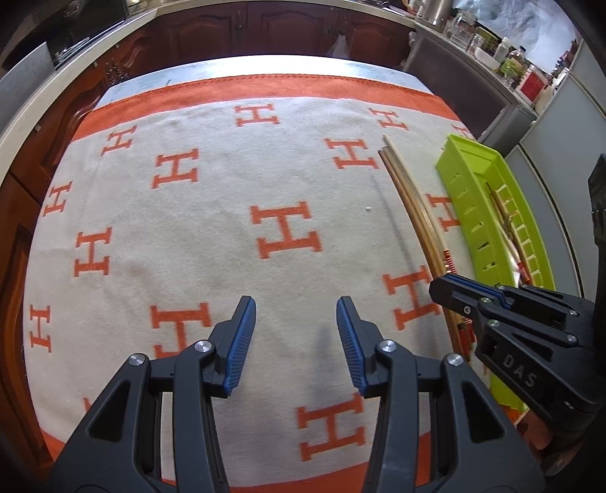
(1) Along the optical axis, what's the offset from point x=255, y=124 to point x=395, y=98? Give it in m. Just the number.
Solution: 0.076
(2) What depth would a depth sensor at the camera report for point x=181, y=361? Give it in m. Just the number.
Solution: 0.067
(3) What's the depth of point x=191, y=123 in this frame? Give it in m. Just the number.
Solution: 0.220
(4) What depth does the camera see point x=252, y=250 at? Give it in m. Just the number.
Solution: 0.166
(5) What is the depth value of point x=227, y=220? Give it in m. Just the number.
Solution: 0.173
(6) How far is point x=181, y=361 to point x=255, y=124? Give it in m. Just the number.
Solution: 0.230
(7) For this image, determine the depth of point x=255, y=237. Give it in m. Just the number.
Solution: 0.170
